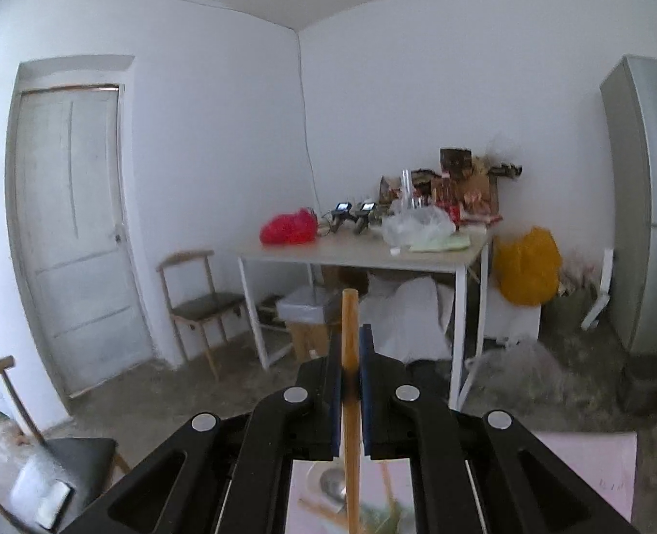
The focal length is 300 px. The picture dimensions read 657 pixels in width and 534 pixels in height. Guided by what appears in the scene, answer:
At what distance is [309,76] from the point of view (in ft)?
8.139

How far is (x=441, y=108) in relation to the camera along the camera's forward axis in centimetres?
185.9

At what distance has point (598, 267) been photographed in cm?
136.6

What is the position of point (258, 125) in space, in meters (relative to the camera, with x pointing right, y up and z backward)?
(-0.595, 1.165, -2.225)

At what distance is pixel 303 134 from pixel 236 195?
0.978 meters

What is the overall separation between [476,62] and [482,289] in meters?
1.647

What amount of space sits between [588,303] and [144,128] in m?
3.054

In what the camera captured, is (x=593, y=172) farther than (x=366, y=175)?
No

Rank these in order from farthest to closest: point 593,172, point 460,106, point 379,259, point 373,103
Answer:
point 373,103, point 460,106, point 593,172, point 379,259

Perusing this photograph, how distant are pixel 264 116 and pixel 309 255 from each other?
1.688 metres

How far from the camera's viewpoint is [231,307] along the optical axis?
1.662m

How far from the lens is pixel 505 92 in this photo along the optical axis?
1.535m

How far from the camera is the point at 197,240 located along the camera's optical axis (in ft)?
6.213

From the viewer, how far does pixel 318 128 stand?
255.1 cm

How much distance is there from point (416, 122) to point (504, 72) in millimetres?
809

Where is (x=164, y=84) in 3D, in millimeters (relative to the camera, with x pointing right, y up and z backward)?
(-1156, 1240, -1540)

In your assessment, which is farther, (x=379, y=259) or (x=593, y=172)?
(x=593, y=172)

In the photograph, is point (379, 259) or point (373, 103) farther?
point (373, 103)

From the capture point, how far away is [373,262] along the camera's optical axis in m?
1.041

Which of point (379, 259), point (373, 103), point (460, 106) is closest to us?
point (379, 259)

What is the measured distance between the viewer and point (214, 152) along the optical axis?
6.367 ft

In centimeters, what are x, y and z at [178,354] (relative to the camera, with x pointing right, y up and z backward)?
(-101.8, -58.7, -177.5)

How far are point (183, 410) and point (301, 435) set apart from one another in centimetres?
162.3
